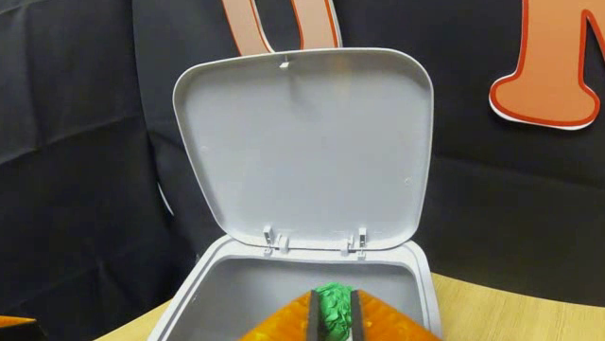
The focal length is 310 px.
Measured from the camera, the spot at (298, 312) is 12 cm away.
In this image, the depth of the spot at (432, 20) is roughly 25 cm.
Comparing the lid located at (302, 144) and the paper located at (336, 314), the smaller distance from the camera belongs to the paper.
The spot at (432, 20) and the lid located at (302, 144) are 20 cm apart.
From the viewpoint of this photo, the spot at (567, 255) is 27 cm away.
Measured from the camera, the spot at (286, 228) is 27 cm away.
